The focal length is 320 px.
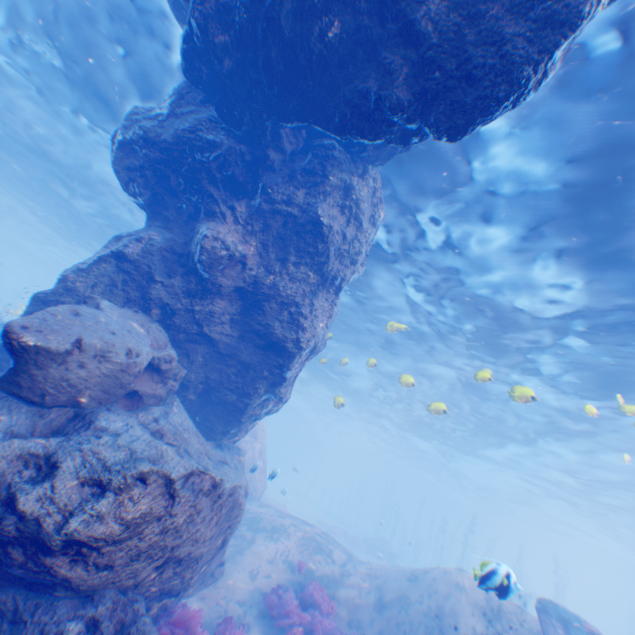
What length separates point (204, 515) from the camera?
19.5 feet

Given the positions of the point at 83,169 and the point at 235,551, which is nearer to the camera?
the point at 235,551

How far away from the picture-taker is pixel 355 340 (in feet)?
71.7

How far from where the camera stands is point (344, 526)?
43.4 meters

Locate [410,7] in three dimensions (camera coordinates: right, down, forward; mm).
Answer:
(1275, -4261, 4363)

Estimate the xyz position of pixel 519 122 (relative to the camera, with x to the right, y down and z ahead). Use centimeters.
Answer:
(471, -455, 741)

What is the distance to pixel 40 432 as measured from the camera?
5.00 metres

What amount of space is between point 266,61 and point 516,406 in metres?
21.8

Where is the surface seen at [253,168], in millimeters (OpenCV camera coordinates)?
(-1620, -3781, 8039)

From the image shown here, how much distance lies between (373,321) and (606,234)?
36.6ft

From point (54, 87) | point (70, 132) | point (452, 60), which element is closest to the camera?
point (452, 60)

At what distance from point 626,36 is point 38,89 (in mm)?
20153

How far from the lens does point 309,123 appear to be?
257 inches

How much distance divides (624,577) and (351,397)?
74.7 metres

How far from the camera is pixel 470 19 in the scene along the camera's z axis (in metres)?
4.16

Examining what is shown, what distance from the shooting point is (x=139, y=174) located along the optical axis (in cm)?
802

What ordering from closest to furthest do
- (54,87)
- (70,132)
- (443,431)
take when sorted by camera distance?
(54,87), (70,132), (443,431)

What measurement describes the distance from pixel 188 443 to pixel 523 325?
13.3 meters

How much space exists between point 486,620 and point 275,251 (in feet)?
41.7

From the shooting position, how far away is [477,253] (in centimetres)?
1112

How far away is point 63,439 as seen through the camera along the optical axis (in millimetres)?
4852

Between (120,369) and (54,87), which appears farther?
(54,87)
